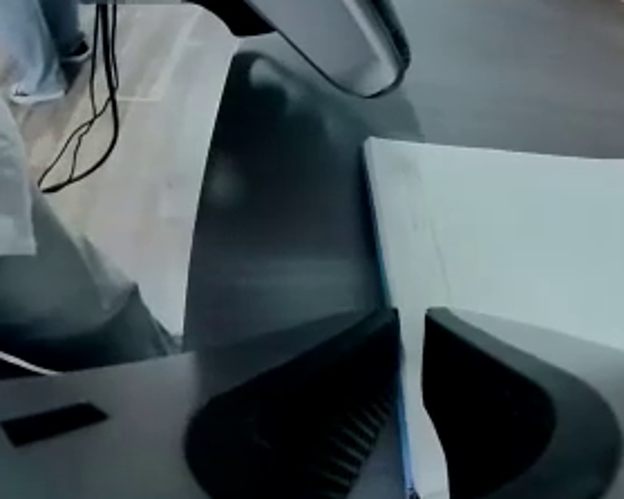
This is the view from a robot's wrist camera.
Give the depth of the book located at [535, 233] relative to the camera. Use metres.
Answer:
about 0.15 metres
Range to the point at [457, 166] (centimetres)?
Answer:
about 17 centimetres
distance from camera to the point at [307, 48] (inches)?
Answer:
about 4 inches
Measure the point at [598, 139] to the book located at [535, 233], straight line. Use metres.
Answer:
about 0.13 metres
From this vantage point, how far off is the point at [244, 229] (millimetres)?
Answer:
about 147 millimetres
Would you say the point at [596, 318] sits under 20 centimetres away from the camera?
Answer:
yes
